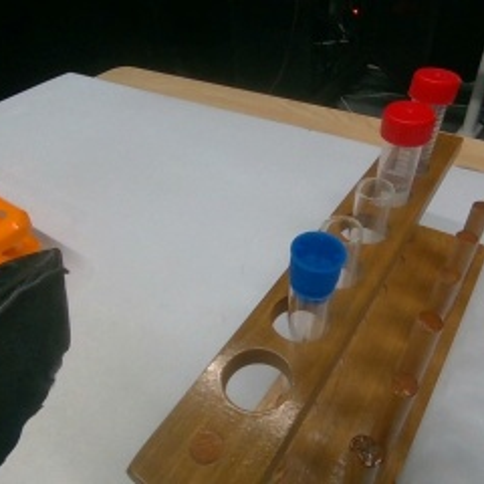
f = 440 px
Could the gripper sweep through the whole left half of the photo and hit the part of the wooden rack near (329, 408)?
no
Where would you grab the wooden rack near (329, 408), its right or left side, to pull it in toward the middle of the image?
left
